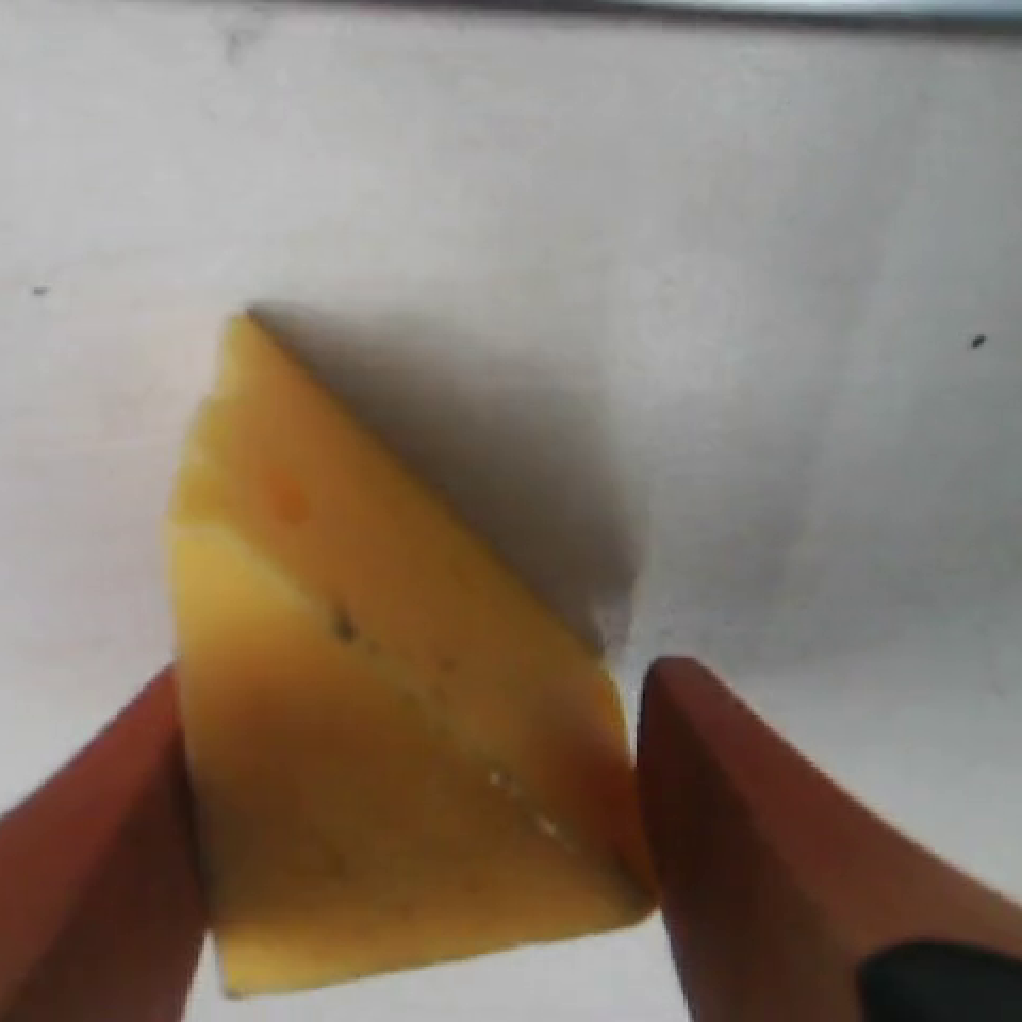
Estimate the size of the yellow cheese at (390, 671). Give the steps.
Real span ≈ 5.8 cm
Edge pixels: (345, 411), (440, 958)
Apparent span = √((440 − 345)² + (958 − 411)²) = 555 px
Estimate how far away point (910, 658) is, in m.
0.140
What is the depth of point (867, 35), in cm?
9.4
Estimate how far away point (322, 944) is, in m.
0.109
